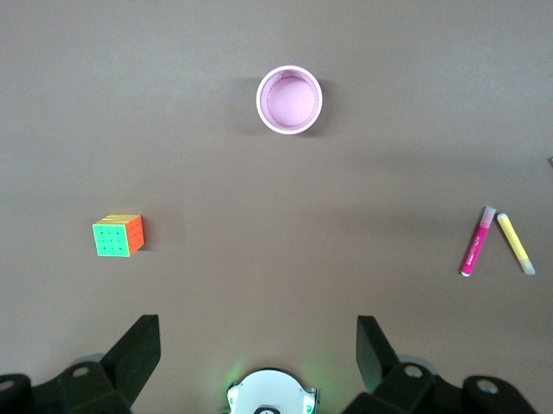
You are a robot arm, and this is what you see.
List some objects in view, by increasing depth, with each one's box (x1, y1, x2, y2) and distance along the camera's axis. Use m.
pink round bowl: [257, 66, 322, 135]; 0.538 m
yellow marker: [497, 213, 536, 275]; 0.572 m
rubik's cube: [92, 214, 144, 257]; 0.573 m
pink marker: [461, 206, 496, 277]; 0.585 m

